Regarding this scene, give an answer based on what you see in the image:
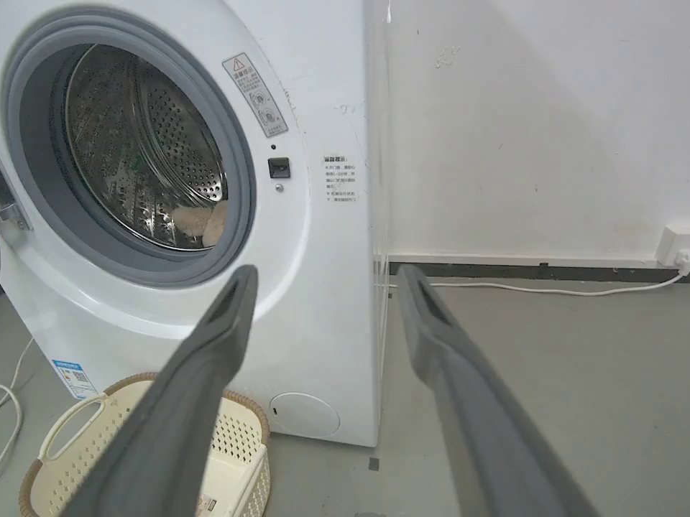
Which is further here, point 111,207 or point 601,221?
point 601,221

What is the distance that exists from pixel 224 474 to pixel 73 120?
59.7 centimetres

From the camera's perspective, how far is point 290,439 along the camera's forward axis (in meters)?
0.62

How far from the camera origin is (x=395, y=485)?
54.7 centimetres

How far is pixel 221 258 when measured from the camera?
0.44m

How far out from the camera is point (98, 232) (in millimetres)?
502

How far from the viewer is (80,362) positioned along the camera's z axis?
1.938ft

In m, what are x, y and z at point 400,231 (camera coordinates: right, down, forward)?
(0.145, -0.072, 0.949)

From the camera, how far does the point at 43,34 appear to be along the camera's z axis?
329 millimetres

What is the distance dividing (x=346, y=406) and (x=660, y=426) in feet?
1.75

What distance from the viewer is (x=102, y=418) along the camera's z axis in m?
0.52

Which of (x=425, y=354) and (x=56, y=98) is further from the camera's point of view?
(x=56, y=98)

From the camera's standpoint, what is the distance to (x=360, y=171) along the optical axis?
33.7cm

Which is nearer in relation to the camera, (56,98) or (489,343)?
(56,98)

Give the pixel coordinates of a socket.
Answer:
(686,240)

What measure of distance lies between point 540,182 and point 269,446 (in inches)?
31.47

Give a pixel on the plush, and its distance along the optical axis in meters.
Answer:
(204, 219), 0.641 meters

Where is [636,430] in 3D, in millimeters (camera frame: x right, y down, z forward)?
(481, 285, 599)

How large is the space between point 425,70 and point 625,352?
2.331 ft
